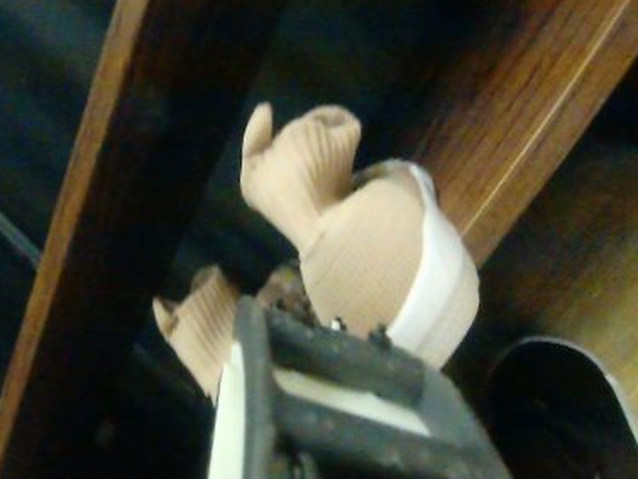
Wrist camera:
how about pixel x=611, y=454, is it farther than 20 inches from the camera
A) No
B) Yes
A)
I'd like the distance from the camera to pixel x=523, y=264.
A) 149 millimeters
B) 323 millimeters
B)
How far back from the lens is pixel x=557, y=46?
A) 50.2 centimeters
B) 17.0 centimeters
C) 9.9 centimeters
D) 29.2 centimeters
B)
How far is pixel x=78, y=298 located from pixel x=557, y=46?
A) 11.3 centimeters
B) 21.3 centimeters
B)
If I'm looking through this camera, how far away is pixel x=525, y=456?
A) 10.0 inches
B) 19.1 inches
A)
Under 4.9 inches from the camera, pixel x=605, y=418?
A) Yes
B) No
B)
